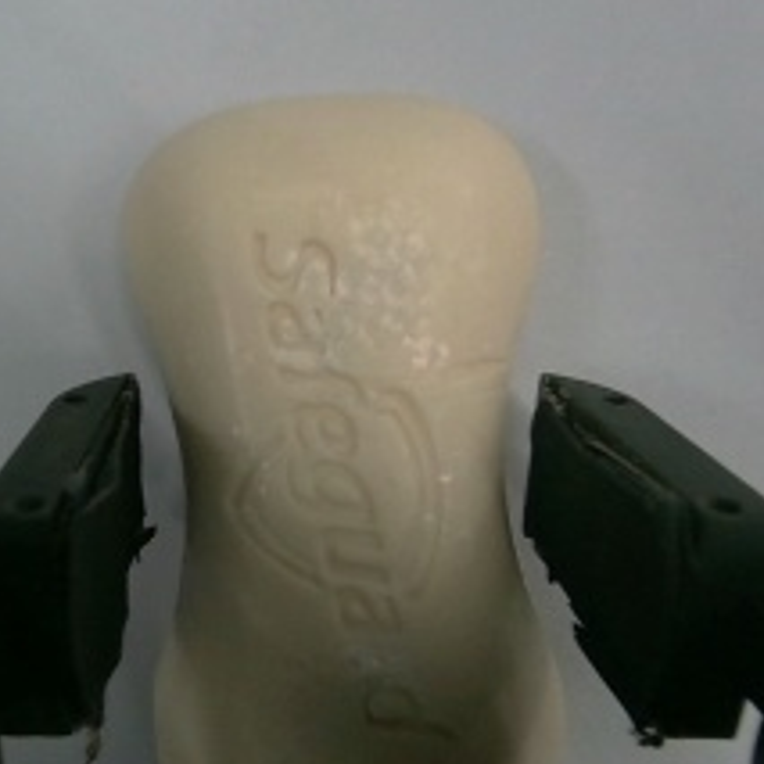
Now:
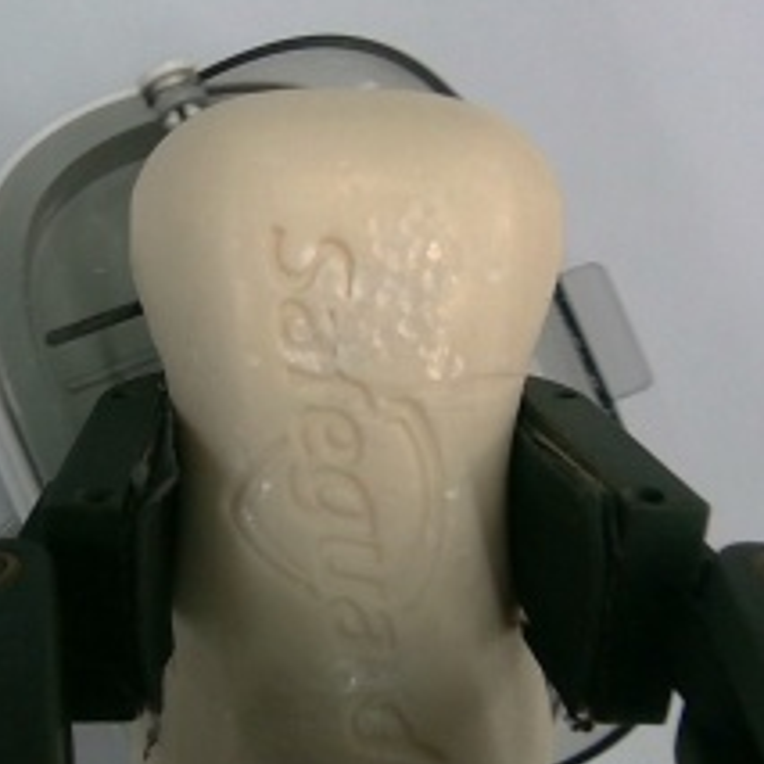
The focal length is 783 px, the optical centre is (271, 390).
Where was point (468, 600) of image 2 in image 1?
moved
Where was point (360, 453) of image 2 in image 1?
moved
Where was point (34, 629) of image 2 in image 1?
on the gripper
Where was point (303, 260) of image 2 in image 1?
moved
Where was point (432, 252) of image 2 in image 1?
moved
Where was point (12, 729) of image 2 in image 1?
on the gripper
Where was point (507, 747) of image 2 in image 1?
moved
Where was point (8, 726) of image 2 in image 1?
on the gripper
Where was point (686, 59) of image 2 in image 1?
out of view
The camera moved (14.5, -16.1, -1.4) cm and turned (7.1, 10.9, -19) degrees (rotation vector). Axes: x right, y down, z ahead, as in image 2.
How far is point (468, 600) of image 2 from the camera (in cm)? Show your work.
Match in image 1: it moved, so can't triangulate
Estimated depth ≈ 8.1 cm
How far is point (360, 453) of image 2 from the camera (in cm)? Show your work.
Match in image 1: it moved, so can't triangulate
Estimated depth ≈ 7.8 cm
